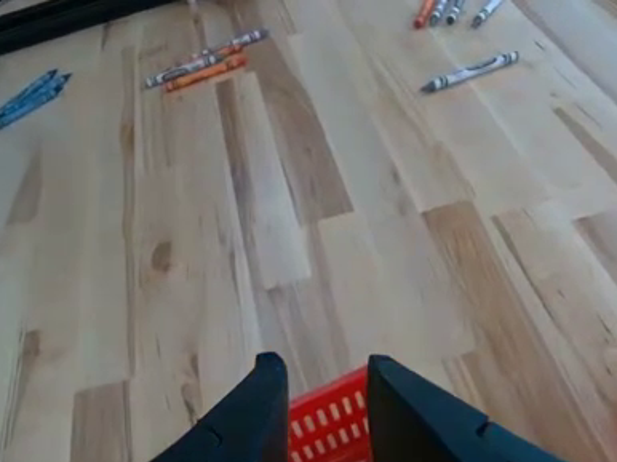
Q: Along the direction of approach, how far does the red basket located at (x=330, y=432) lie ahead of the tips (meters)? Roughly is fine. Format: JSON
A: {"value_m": 0.13}
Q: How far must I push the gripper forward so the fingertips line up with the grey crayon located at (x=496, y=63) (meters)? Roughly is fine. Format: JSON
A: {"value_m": 0.40}
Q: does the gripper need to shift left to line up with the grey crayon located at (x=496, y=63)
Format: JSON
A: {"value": false}
